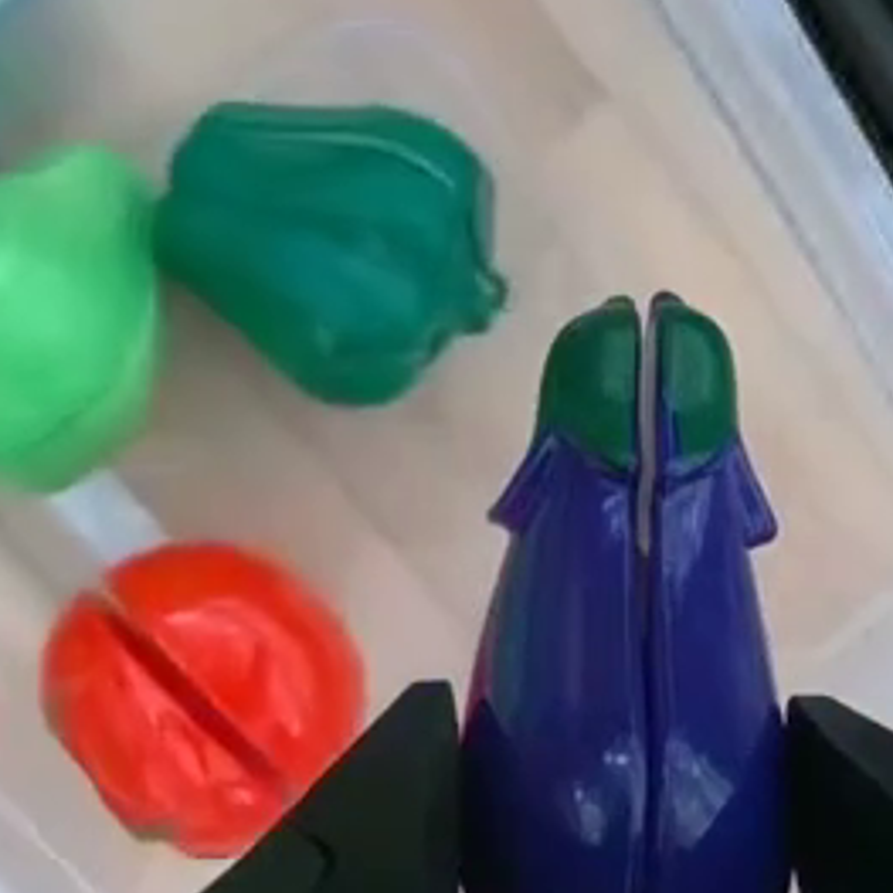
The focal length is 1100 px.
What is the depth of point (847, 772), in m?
0.090
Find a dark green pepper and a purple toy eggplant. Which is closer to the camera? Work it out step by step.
Dark green pepper: at (327, 208), depth ≈ 17.3 cm
Purple toy eggplant: at (629, 857), depth ≈ 9.5 cm
Depths: 9.5 < 17.3
Closer to the camera: purple toy eggplant
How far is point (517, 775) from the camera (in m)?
0.098
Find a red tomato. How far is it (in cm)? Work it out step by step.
Pixel: (205, 687)
Edges: (100, 785), (299, 586)
Apparent size = √((299 − 100)² + (785 − 586)²) = 281 px
Actual size ≈ 4.4 cm
Distance = focal length × actual size ÷ apparent size = 1100 × 4.4 ÷ 281 = 17.2 cm
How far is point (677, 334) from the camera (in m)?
0.110
